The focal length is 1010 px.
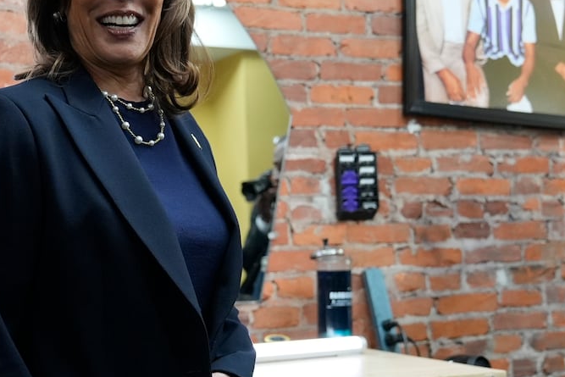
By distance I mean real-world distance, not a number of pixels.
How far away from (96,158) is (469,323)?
8.64 feet

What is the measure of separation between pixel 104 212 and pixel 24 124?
0.50ft

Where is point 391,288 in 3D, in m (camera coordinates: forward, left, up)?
(3.66, -0.40, -0.37)

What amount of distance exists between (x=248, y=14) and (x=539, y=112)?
123 cm

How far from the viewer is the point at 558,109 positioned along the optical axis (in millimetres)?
3973

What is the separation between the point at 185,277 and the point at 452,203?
8.32ft

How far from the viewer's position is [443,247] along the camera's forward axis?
3.75 metres

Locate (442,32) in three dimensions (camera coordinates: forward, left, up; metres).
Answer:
(3.79, -0.60, 0.59)

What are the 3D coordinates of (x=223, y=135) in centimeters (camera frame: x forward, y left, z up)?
(344, 20, 18)

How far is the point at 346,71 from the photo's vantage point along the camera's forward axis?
3.67m

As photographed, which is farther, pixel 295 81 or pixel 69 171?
pixel 295 81

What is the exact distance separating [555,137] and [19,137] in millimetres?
3025

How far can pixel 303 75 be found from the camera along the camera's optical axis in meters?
3.61

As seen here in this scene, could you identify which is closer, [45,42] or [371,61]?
[45,42]

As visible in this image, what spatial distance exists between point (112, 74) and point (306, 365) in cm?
165

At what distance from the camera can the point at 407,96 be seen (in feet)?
12.2

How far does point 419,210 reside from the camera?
147 inches

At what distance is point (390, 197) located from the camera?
3.69 metres

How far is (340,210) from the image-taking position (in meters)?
3.61

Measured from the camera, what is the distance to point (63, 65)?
1.53 metres
